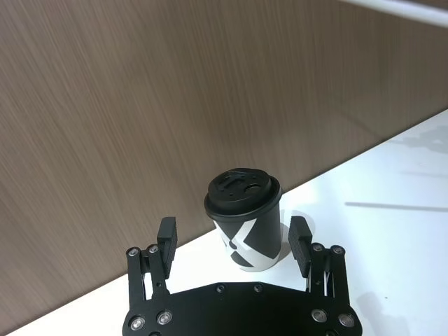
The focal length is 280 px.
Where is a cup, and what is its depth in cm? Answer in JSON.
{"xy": [243, 197], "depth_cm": 28.7}
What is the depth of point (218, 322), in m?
0.12
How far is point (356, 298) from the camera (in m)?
0.27
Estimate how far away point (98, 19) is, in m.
0.29
